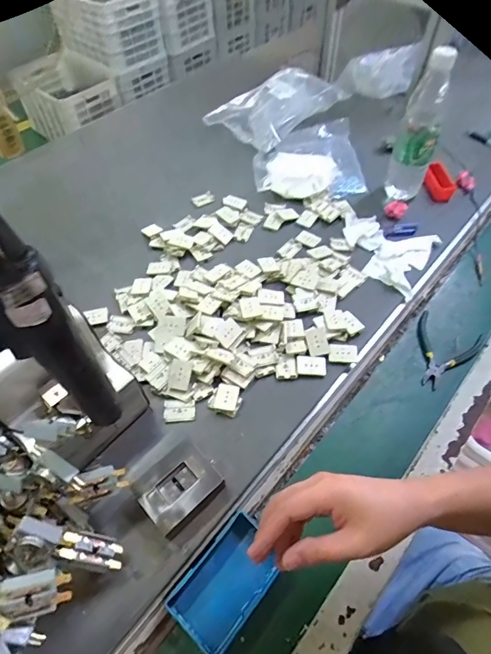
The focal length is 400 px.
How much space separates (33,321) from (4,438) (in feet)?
0.75

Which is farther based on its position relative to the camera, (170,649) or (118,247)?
(118,247)

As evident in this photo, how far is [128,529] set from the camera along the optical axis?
0.41 metres

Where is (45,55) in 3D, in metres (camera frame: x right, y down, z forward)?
(-0.986, -1.340, 1.950)

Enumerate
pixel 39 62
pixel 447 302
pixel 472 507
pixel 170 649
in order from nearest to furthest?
pixel 472 507
pixel 170 649
pixel 447 302
pixel 39 62

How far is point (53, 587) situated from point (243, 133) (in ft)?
2.53

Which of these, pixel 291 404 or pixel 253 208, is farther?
pixel 253 208

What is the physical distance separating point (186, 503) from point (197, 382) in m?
0.14

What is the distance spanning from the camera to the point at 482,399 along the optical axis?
1.746ft

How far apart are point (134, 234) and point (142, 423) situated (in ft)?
1.08

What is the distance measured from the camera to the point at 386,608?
1.618 feet

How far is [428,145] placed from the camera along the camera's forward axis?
58.7cm

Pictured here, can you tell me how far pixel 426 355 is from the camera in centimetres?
56.3

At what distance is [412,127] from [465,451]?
0.52 meters

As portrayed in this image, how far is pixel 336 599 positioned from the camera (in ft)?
1.33

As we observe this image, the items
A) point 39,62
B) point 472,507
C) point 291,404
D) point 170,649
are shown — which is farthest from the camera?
point 39,62

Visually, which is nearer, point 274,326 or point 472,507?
point 472,507

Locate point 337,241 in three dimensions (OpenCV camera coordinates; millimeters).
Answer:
(149, -138, 641)

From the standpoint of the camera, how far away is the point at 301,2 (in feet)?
6.67

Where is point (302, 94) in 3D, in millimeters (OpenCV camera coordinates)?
(111, -452, 768)

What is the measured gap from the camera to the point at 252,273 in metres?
0.59

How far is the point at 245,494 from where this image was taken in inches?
17.43

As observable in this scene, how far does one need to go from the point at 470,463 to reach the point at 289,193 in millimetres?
541
